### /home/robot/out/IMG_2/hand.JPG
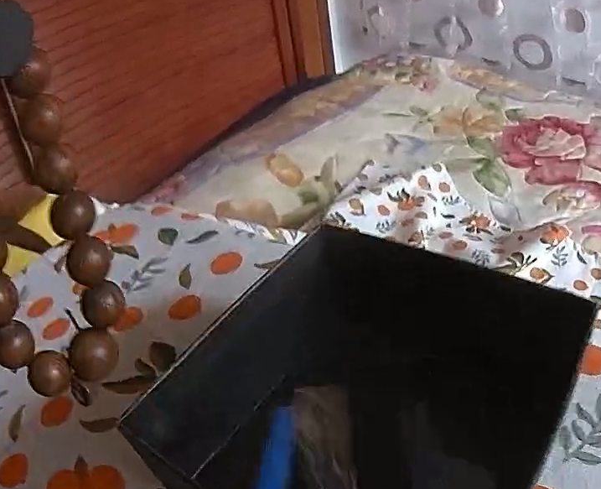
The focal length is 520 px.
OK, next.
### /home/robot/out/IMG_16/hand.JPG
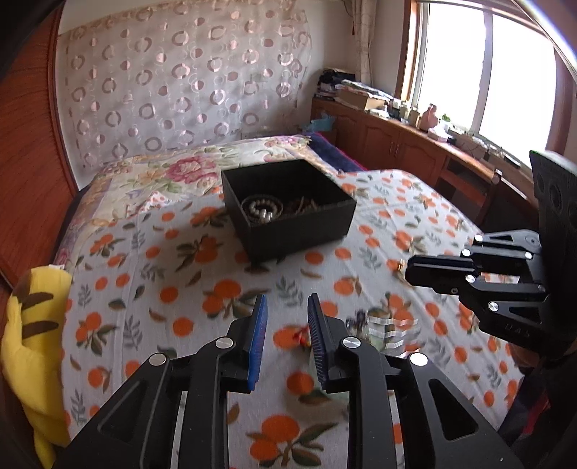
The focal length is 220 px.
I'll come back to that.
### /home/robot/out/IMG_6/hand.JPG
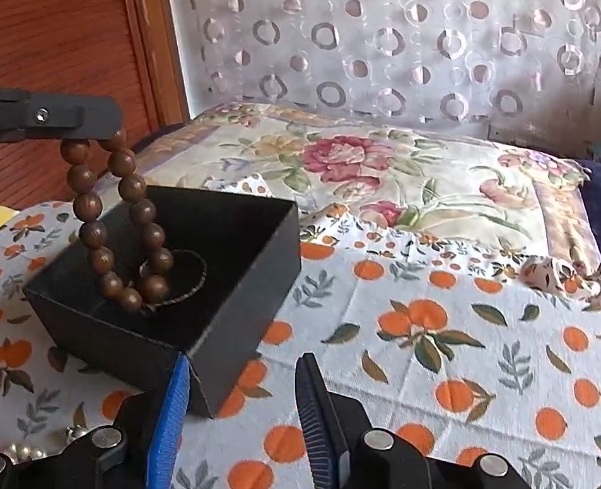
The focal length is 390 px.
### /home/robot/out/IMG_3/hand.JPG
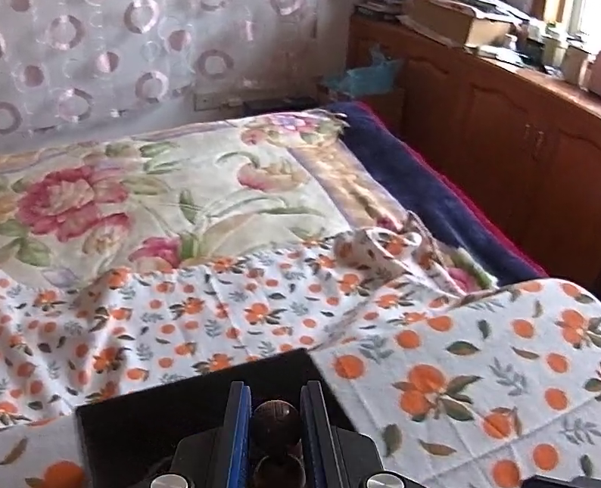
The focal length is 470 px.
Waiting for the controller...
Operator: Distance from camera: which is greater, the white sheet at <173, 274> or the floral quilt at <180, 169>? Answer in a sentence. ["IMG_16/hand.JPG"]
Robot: Of the two, the white sheet at <173, 274> and the floral quilt at <180, 169>, the farther is the floral quilt.
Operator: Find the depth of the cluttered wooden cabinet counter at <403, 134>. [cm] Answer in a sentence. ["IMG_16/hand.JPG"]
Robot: Along the camera's viewing axis, the cluttered wooden cabinet counter at <403, 134> is 122.4 cm out.
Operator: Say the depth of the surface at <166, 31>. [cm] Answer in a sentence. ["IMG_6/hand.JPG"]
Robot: From the lens, the surface at <166, 31> is about 189.5 cm away.
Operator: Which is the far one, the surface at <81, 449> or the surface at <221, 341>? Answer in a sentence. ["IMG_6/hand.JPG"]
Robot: Of the surface at <81, 449> and the surface at <221, 341>, the more remote from the camera is the surface at <221, 341>.
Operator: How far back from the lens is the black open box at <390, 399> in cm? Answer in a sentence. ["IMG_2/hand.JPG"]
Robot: Measured from the camera, the black open box at <390, 399> is 20.8 cm away.
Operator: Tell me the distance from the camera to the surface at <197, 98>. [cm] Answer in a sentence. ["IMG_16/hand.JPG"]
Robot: Looking through the camera, the surface at <197, 98> is about 148.5 cm away.
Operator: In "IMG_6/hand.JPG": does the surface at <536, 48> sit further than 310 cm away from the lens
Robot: No
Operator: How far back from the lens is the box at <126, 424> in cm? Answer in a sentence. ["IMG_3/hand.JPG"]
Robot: The box at <126, 424> appears at a camera distance of 21.1 cm.
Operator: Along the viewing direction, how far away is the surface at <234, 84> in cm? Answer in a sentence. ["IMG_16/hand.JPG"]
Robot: The surface at <234, 84> sits 154.2 cm from the camera.
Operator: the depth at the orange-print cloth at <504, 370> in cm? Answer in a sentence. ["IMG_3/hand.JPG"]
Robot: The distance from the camera to the orange-print cloth at <504, 370> comes out to 31.0 cm.
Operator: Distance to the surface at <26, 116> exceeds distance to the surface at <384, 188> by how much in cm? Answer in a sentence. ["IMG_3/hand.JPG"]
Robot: Along the optical axis, the surface at <26, 116> is offset behind the surface at <384, 188> by 55.2 cm.
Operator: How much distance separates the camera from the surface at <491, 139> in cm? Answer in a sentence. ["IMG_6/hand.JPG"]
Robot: The camera is separated from the surface at <491, 139> by 180.3 cm.
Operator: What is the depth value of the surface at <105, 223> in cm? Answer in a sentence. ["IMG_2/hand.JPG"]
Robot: The distance between the lens and the surface at <105, 223> is 39.8 cm.
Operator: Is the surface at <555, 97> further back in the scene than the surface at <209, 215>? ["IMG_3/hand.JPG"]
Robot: Yes
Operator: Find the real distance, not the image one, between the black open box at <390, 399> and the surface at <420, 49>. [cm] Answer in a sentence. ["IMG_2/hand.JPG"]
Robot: The actual distance between the black open box at <390, 399> and the surface at <420, 49> is close to 207.1 cm.
